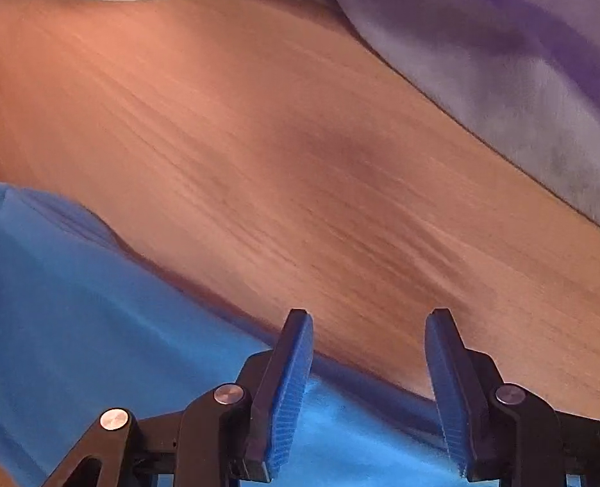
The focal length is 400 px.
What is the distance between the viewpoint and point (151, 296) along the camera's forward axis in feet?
0.537

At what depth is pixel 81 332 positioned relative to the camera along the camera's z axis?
0.164 m

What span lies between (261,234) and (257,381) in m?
0.099

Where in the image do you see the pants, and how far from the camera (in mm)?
[77,317], 166 mm

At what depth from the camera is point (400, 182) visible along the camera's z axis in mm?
176

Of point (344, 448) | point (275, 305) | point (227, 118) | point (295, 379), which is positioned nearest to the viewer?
point (295, 379)

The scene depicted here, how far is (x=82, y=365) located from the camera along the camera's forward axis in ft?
0.529

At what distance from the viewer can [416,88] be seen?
184mm

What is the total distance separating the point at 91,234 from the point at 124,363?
7.2 centimetres

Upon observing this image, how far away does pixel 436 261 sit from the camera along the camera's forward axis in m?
0.168

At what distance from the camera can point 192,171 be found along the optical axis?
7.48 inches

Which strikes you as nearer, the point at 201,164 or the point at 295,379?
the point at 295,379

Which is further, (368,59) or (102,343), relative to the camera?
(368,59)

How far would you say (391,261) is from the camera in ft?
0.559

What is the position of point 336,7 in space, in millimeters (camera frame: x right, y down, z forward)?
(16, -134, 194)

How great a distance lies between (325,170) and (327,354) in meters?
0.084

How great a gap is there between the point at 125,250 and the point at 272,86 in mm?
114

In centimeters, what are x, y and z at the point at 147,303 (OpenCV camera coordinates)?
(-6.8, 2.7, 16.3)
